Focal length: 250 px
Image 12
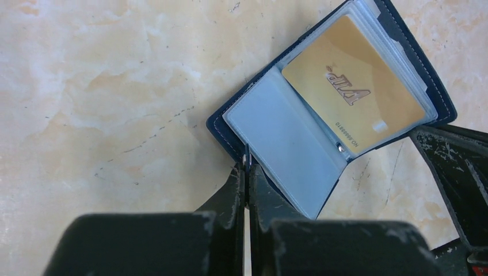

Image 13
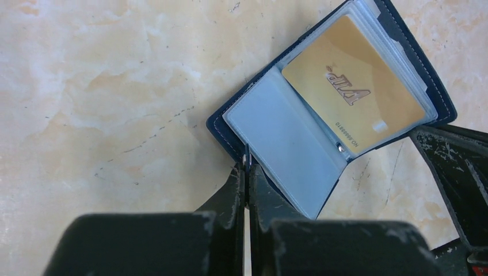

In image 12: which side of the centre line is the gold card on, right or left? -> right
